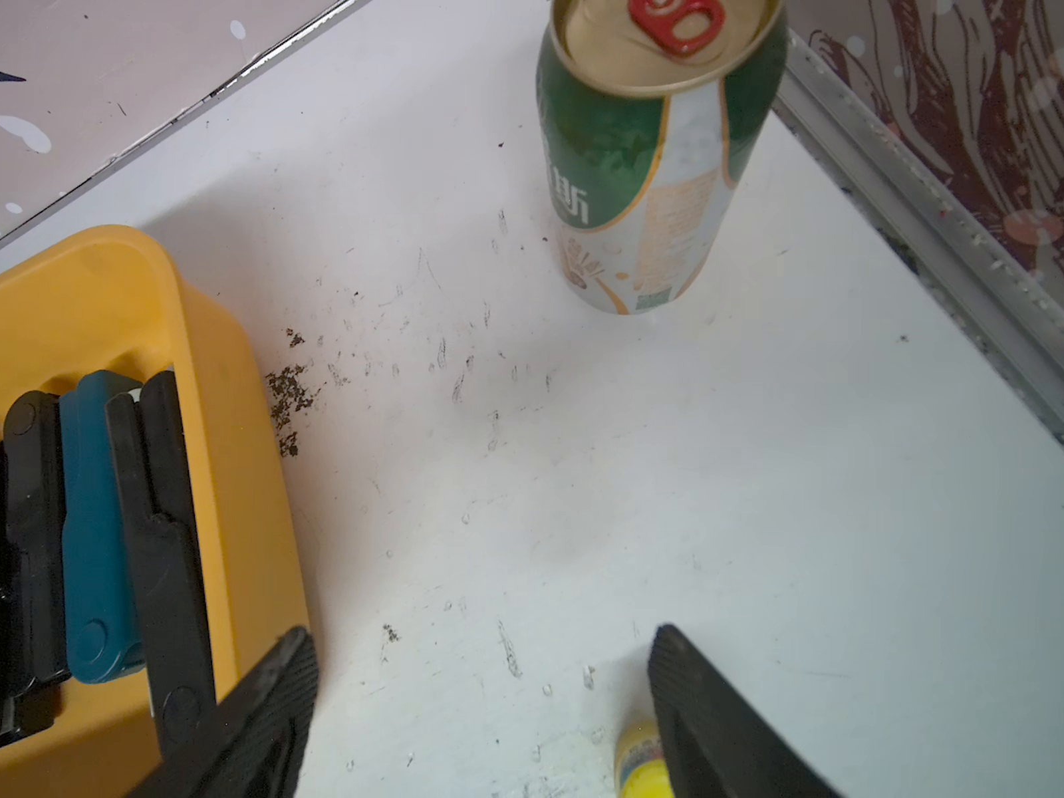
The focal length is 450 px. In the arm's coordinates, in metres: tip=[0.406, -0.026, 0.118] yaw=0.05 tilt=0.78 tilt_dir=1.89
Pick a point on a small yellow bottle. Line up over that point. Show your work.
Small yellow bottle: pixel (639, 749)
Where the gripper would land: (547, 592)
Offset right in the image ≈ 0.033 m
Offset up in the image ≈ -0.045 m
Image right, in the arm's axes = (cos(yaw), sin(yaw)) = (cos(0.05), sin(0.05)) = (0.999, 0.050)
Image up, in the arm's axes = (-sin(yaw), cos(yaw)) = (-0.050, 0.999)
Move = offset right × image right + offset up × image up = 0.033 × (0.999, 0.050) + (-0.045) × (-0.050, 0.999) = (0.035, -0.043) m
New position = tip + move = (0.406, -0.026) + (0.035, -0.043) = (0.441, -0.069) m
Length of the move = √(0.035² + (-0.043)²) = 0.055 m
Lined up already (within 0.02 m)? 0.055 ≥ 0.02, so no
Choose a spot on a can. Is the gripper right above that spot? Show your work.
Can: pixel (656, 76)
Where the gripper would land: (547, 592)
Offset right in the image ≈ 0.044 m
Offset up in the image ≈ 0.120 m
Image right, in the arm's axes = (cos(yaw), sin(yaw)) = (cos(0.05), sin(0.05)) = (0.999, 0.050)
Image up, in the arm's axes = (-sin(yaw), cos(yaw)) = (-0.050, 0.999)
Move = offset right × image right + offset up × image up = 0.044 × (0.999, 0.050) + 0.120 × (-0.050, 0.999) = (0.038, 0.122) m
New position = tip + move = (0.406, -0.026) + (0.038, 0.122) = (0.444, 0.096) m
Length of the move = √(0.038² + 0.122²) = 0.128 m
Lined up (within 0.02 m)? 0.128 ≥ 0.02, so no
